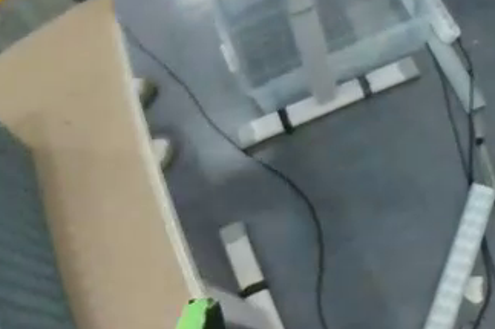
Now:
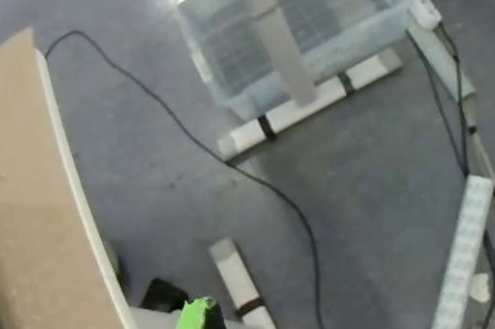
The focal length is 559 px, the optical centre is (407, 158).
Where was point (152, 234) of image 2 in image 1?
hidden
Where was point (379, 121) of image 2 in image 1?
[392, 125]
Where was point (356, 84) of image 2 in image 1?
[374, 88]
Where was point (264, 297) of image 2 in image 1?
[268, 281]
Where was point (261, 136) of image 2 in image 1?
[279, 129]
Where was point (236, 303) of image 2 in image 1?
[241, 285]
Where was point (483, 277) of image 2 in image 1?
[478, 280]
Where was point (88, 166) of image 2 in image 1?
hidden
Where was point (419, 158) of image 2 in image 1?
[427, 163]
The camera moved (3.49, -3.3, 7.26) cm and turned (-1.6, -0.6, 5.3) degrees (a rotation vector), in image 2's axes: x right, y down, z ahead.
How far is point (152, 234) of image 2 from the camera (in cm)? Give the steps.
Match in image 1: hidden, so can't triangulate
Estimated depth: about 129.2 cm
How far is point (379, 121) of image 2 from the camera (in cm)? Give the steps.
Match in image 1: (392, 125)
Lens distortion: small
Corrected for the turn = (392, 125) rotated by (1.6, 0.6, -5.3) degrees = (394, 111)
Disparity in x = 394 - 379 = 15 px
Pixels from centre = 394 - 407 = -13 px
Depth = (focal length * move right - pixels from centre * move ahead) / disparity = (559 * 3.49 - (-13) * 7.26) / 15 = (1950.91 - (-94.38)) / 15 = 2045.29 / 15 = 136.4 cm
